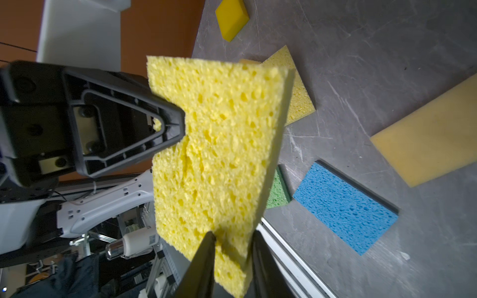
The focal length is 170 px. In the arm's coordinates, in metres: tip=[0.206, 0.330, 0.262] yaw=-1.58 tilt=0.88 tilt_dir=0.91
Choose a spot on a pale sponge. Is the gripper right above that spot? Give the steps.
Pale sponge: pixel (212, 174)
Going straight down, the gripper lands at: (231, 239)
Offset right in the image ≈ 0.001 m
Offset up in the image ≈ 0.036 m
Image right, in the arm's axes = (cos(yaw), sin(yaw)) = (cos(-1.58), sin(-1.58)) = (-0.009, -1.000)
Image up, in the arm's axes = (-sin(yaw), cos(yaw)) = (1.000, -0.009)
Move = offset right * image right + offset up * image up = 0.001 * (-0.009, -1.000) + 0.036 * (1.000, -0.009) = (0.036, -0.001) m
Target = tip + move = (0.206, 0.330) + (0.036, -0.001) = (0.242, 0.329) m
Length of the move = sqrt(0.036^2 + (-0.001)^2) = 0.036 m
Lined up (within 0.02 m)? 0.036 >= 0.02, so no
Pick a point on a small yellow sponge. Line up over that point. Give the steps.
Small yellow sponge: pixel (302, 108)
Going straight down, the gripper lands at: (231, 239)
Offset right in the image ≈ -0.046 m (measured in the arm's xy plane; from this camera angle, the point appears right of the landing spot)
Offset up in the image ≈ 0.114 m
Image right, in the arm's axes = (cos(yaw), sin(yaw)) = (cos(-1.58), sin(-1.58)) = (-0.009, -1.000)
Image up, in the arm's axes = (-sin(yaw), cos(yaw)) = (1.000, -0.009)
Move = offset right * image right + offset up * image up = -0.046 * (-0.009, -1.000) + 0.114 * (1.000, -0.009) = (0.114, 0.045) m
Target = tip + move = (0.206, 0.330) + (0.114, 0.045) = (0.320, 0.375) m
Length of the move = sqrt(0.114^2 + 0.045^2) = 0.123 m
Already lined up (within 0.02 m)? 0.123 >= 0.02, so no
